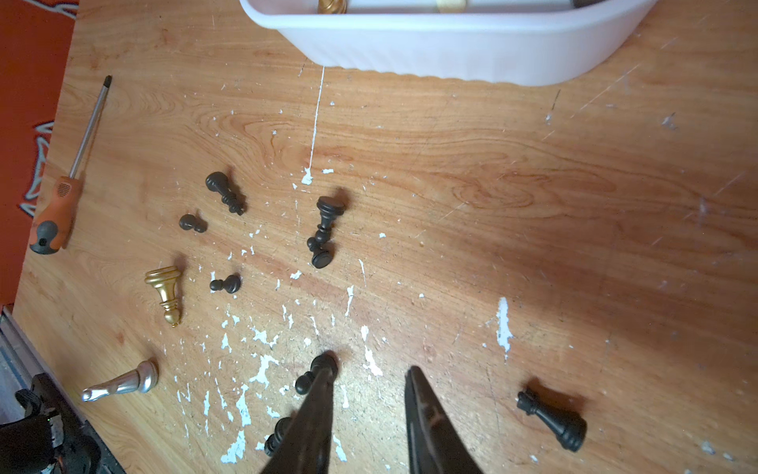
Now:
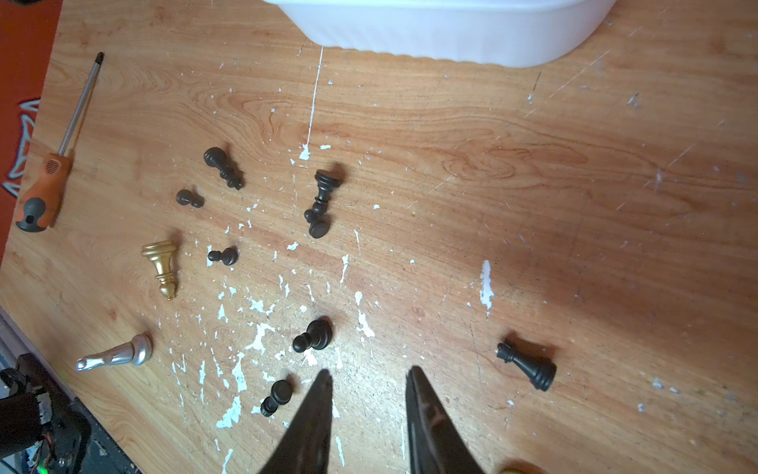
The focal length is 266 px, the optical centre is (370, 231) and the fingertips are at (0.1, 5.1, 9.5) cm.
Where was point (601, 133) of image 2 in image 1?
[632, 158]
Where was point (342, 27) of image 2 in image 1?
[342, 47]
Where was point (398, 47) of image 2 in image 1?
[402, 67]
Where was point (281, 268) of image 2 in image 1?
[284, 297]
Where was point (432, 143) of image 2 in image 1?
[441, 168]
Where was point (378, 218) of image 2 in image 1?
[384, 247]
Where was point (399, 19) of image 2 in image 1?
[402, 40]
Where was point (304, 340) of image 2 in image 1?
[308, 380]
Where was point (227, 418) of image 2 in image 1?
[232, 453]
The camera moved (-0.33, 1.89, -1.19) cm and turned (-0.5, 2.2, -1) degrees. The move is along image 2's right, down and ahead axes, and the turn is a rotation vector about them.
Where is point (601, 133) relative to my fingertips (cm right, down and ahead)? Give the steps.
Same point in image 1: (632, 158)
Lens distortion: small, but non-square pixels can throw off triangulation
Depth ≈ 15.5 cm
Right of the camera ≈ 13.5 cm
Down from the camera ≈ -5.3 cm
Offset = (right, down, depth) - fingertips = (13.5, -5.3, 15.5) - (0.1, 5.1, 9.5) = (13.4, -10.4, 6.0) cm
Would the fingertips close on that exact spot? no
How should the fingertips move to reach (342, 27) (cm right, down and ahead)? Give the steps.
Same point in image 1: (342, 47)
Lens distortion: small, but non-square pixels can throw off triangulation
Depth ≈ 18.2 cm
Right of the camera ≈ -1.9 cm
Down from the camera ≈ -13.0 cm
Offset = (right, down, depth) - fingertips = (-1.9, -13.0, 18.2) - (0.1, 5.1, 9.5) = (-2.0, -18.1, 8.7) cm
Would the fingertips close on that exact spot? no
